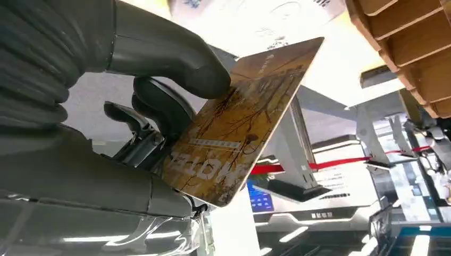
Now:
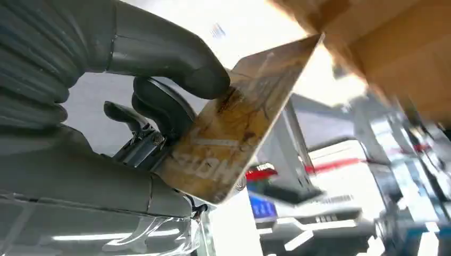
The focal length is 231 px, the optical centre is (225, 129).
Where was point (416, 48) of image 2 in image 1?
out of view
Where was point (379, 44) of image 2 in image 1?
[435, 67]
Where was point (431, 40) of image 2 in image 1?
out of view
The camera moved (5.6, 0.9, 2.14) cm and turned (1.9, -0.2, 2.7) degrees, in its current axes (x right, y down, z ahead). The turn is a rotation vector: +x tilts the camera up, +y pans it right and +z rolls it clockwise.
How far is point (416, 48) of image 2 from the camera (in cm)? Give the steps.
Same point in image 1: out of view, so can't triangulate
Depth by eye ≈ 14.2 cm
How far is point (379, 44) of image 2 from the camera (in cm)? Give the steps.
Same point in image 1: (435, 67)
Lens distortion: small
With the camera's turn undone = (435, 67) rotated by (-1.9, 0.2, -2.7) degrees = (432, 65)
Shift in x = 432 - 379 = 53 px
Pixels from centre = 432 - 225 = 207 px
Depth = (focal length · move right - pixels from centre · move ahead) / shift = (231 · 5.6 - 207 · 2.14) / 53 = (1293.6 - 442.98) / 53 = 850.62 / 53 = 16.0 cm
